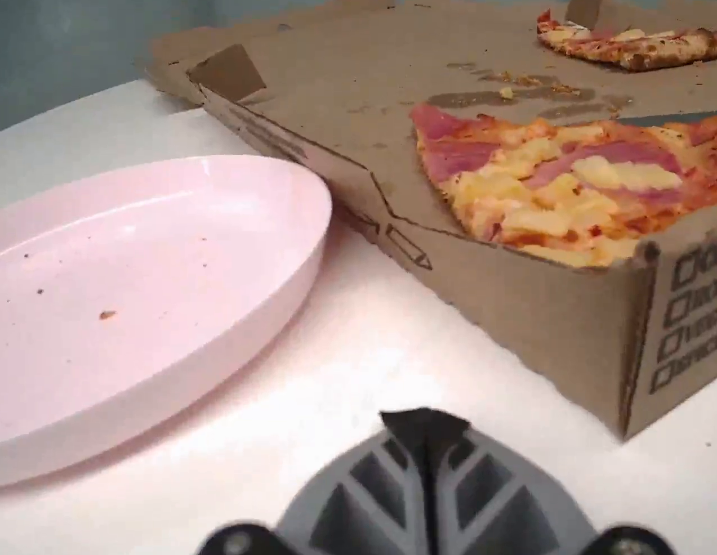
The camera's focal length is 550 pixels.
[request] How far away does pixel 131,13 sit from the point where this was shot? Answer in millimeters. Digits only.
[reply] 807
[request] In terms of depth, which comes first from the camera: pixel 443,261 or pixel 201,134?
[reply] pixel 443,261
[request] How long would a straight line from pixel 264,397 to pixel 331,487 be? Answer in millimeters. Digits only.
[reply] 56
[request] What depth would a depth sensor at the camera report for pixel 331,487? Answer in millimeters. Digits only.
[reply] 89
